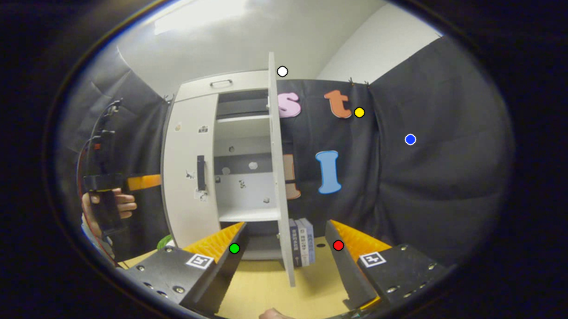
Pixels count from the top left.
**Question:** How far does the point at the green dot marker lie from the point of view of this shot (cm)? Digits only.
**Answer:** 9.8

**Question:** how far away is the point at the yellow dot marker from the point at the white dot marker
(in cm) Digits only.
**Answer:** 199.1

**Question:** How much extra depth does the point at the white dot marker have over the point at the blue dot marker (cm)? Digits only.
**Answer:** 158.9

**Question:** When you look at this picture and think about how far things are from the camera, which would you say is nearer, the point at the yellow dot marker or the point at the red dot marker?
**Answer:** point at the red dot marker

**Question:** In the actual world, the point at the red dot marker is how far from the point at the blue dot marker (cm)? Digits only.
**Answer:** 96.0

